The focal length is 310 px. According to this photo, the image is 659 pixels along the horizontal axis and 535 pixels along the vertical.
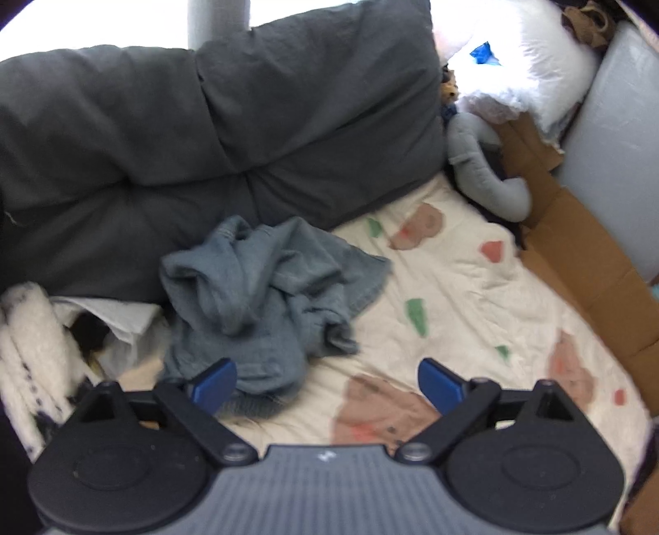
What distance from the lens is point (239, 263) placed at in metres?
0.376

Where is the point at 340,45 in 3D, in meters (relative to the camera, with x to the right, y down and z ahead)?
(0.021, -0.401, 0.372)

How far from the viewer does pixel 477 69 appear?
56.5cm

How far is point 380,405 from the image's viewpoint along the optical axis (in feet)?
1.472

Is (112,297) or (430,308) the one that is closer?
(112,297)

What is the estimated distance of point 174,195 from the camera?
1.238 ft

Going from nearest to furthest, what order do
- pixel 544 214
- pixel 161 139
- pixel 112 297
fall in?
1. pixel 161 139
2. pixel 112 297
3. pixel 544 214

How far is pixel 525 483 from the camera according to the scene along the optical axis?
0.042 m

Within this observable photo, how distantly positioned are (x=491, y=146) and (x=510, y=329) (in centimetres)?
48.0

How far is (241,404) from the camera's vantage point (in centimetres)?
38.0

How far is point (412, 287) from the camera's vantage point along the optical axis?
1.855 feet

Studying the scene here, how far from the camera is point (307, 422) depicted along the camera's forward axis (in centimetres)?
42.1

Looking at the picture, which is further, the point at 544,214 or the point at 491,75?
the point at 544,214

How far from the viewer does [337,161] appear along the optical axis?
49.9cm

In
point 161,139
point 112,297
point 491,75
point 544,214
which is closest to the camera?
point 161,139

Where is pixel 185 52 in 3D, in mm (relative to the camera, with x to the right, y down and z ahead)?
(-192, -323, 277)

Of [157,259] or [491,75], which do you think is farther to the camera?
[491,75]

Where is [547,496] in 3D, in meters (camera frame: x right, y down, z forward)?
(0.043, 0.040, 0.036)

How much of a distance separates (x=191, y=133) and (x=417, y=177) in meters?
0.471

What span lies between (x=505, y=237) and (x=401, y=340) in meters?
0.382

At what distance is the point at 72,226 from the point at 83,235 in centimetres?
2.1

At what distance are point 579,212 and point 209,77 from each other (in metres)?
0.882

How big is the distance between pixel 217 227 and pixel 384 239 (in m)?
0.345
